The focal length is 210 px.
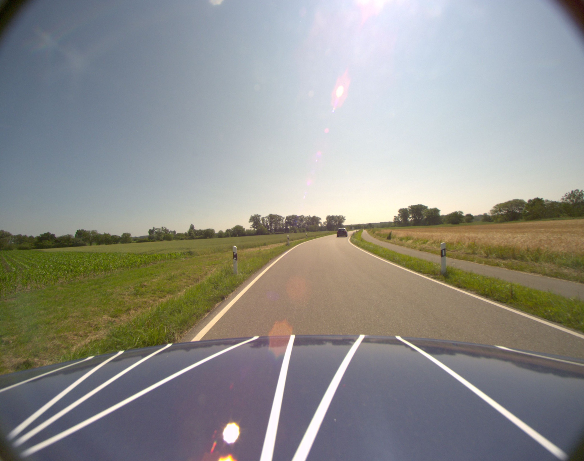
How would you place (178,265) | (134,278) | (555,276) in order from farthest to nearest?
(178,265), (134,278), (555,276)

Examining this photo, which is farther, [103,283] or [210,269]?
[210,269]

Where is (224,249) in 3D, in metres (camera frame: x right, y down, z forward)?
(-8.09, 1.99, 24.01)

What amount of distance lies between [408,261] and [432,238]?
13265 millimetres

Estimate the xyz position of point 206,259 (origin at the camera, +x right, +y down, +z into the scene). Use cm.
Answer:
(-768, 235, 1812)

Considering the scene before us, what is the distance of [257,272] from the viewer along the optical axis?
8.02 metres

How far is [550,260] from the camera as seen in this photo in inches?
313

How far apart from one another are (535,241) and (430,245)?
214 inches

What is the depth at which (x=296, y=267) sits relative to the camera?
9.28 m

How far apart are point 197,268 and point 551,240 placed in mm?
21228

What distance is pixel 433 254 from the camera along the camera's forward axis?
13.2m

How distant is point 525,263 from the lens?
27.7 feet

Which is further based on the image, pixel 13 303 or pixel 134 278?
pixel 134 278

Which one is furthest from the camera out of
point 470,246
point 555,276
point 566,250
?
point 470,246

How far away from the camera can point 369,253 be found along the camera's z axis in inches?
546

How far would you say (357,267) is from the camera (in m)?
8.96

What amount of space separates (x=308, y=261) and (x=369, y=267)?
10.6ft

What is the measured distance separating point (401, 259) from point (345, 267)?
11.1 feet

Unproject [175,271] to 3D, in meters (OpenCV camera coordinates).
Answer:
(-7.24, 2.39, 12.66)

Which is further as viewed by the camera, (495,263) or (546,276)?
(495,263)

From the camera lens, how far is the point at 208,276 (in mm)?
11799

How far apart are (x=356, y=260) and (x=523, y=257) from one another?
6776 millimetres

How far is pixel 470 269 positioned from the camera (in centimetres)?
879
